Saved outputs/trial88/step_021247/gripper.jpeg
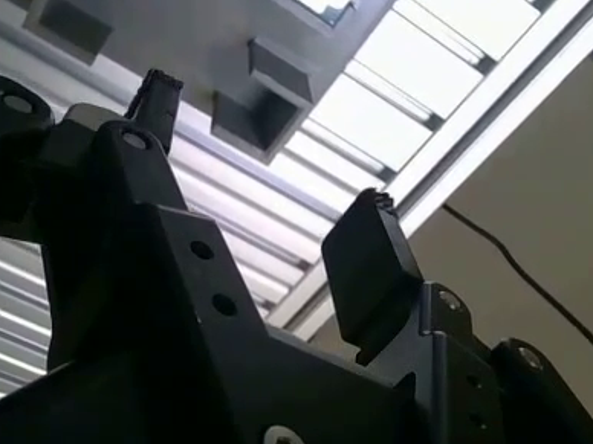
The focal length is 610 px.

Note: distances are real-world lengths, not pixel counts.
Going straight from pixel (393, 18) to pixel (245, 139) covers 95 mm.
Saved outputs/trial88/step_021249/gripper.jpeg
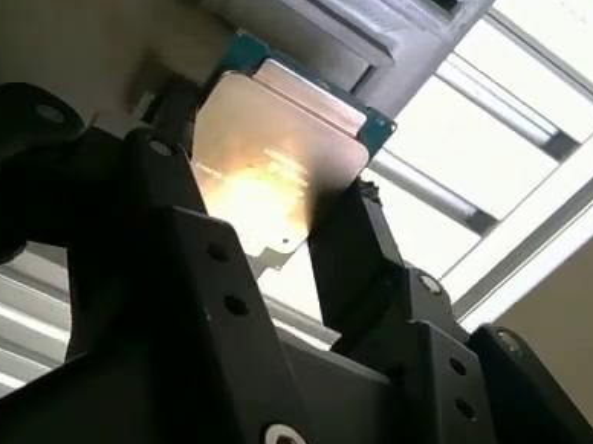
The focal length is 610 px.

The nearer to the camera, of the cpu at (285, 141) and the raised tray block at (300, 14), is the cpu.
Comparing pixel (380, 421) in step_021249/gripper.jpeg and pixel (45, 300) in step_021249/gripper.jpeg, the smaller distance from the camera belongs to pixel (380, 421) in step_021249/gripper.jpeg.
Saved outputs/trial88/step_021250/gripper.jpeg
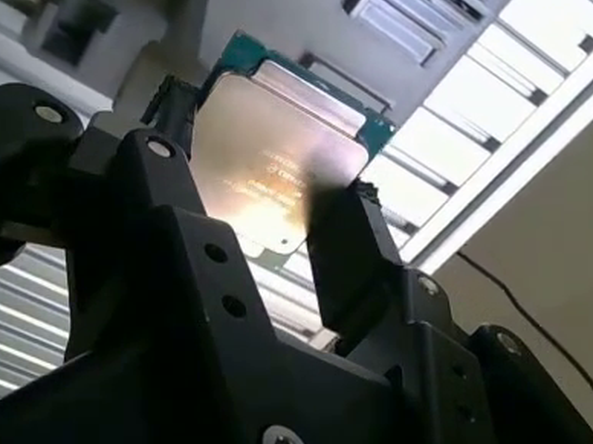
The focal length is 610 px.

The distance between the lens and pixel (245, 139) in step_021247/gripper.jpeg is 284 mm.
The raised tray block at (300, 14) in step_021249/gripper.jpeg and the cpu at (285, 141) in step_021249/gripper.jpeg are 49 mm apart.
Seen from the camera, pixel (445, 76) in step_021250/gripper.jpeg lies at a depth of 358 mm.
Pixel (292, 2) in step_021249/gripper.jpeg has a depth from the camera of 167 mm.
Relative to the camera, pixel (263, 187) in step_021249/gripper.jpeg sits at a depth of 145 mm.
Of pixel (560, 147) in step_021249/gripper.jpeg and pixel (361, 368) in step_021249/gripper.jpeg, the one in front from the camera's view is pixel (361, 368) in step_021249/gripper.jpeg.
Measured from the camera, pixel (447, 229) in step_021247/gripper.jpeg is 1391 mm away.
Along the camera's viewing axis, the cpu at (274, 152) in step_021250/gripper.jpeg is 138 mm out.
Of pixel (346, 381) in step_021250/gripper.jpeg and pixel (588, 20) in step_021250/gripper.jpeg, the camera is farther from pixel (588, 20) in step_021250/gripper.jpeg.
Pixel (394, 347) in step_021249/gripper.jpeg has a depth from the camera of 108 mm.
